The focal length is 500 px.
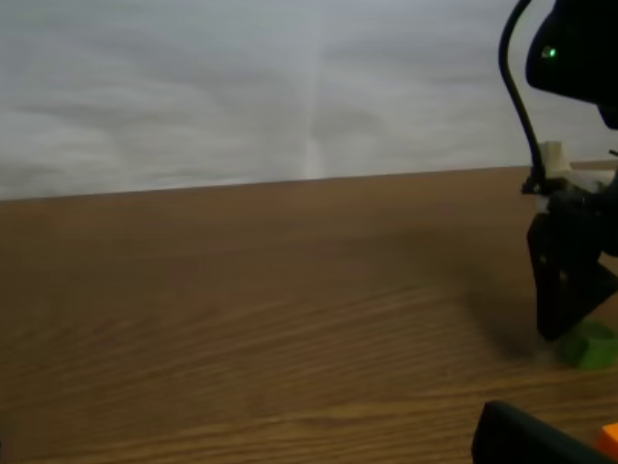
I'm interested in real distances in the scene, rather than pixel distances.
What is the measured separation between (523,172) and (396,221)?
0.292 metres

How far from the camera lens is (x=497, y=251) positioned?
55.6cm

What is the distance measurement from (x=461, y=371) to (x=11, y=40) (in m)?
0.538

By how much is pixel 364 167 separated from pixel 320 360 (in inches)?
15.57

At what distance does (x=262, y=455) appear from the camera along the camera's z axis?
29.1 cm

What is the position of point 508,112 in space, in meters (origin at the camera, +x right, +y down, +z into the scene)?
(0.276, -0.167, 0.753)

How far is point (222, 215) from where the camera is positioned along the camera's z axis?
57.6cm

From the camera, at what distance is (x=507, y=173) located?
774 mm

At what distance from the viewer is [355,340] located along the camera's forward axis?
399 millimetres

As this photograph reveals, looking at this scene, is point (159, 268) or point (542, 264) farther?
point (159, 268)

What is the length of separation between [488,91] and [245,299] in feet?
1.592

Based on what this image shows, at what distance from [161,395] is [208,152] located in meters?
0.372

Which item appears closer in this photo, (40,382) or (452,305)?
(40,382)

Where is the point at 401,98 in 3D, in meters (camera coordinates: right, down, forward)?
(0.119, -0.175, 0.685)

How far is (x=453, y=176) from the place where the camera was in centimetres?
74.5

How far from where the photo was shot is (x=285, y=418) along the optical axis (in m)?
0.319

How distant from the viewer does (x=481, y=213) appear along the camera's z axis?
0.643 m

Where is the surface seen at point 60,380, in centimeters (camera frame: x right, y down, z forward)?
(-17.4, 10.4, 32.2)

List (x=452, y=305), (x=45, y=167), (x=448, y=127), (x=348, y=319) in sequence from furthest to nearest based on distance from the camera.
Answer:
1. (x=448, y=127)
2. (x=45, y=167)
3. (x=452, y=305)
4. (x=348, y=319)

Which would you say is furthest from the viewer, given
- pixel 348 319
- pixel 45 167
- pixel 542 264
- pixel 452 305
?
pixel 45 167

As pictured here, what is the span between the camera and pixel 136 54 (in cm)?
54.3

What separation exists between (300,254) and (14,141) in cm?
35.9

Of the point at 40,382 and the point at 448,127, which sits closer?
the point at 40,382
